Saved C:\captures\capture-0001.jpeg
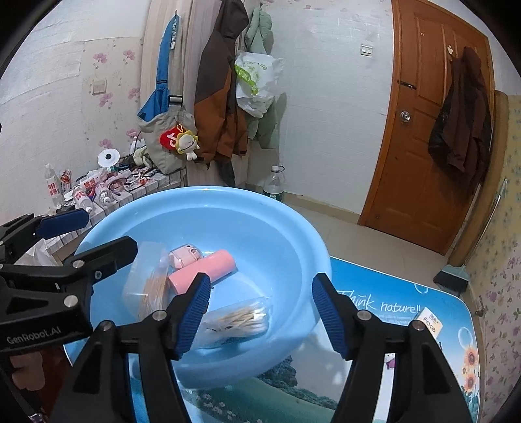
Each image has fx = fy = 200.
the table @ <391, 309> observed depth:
9 inches
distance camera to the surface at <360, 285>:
10 inches
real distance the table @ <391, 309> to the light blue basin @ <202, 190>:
13 inches
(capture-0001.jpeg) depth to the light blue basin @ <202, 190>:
11 inches
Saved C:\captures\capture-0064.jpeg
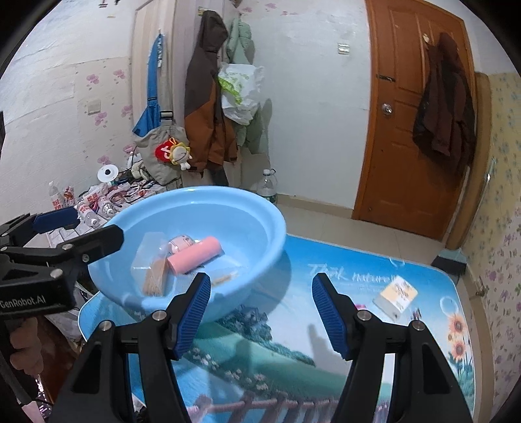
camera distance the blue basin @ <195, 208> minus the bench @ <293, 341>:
5 inches
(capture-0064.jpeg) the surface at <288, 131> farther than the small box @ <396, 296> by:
46 inches
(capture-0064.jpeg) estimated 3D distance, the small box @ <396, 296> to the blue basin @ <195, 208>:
14 inches
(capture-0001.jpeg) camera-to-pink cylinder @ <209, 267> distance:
9 inches
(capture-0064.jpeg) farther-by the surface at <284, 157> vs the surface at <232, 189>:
46 inches
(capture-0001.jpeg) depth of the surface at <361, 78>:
36 inches
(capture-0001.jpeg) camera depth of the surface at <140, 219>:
9 inches
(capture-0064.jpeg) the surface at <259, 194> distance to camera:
61 inches
